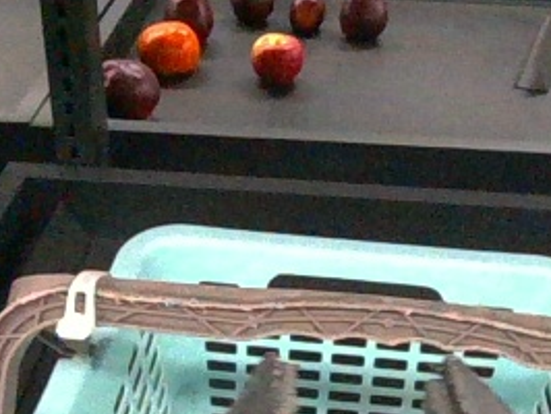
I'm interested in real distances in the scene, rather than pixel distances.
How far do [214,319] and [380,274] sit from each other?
24.8 centimetres

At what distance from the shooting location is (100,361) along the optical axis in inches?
16.39

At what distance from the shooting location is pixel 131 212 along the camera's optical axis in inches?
32.09

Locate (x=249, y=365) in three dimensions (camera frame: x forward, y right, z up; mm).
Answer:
(553, -17, -106)

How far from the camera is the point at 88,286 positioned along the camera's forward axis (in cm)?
28.3

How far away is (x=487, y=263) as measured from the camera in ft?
1.666

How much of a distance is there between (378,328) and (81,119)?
0.578 m

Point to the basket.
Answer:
[160, 270]

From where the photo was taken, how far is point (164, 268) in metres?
0.513

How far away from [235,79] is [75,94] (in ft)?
1.397

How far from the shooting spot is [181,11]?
1.265 metres

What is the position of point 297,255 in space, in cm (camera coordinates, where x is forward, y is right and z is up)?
(51.4, 1.3, -3.0)

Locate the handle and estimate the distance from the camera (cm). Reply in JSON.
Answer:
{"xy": [386, 313], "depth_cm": 28.1}

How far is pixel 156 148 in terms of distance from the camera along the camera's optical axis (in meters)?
0.896

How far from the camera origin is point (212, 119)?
3.524 feet
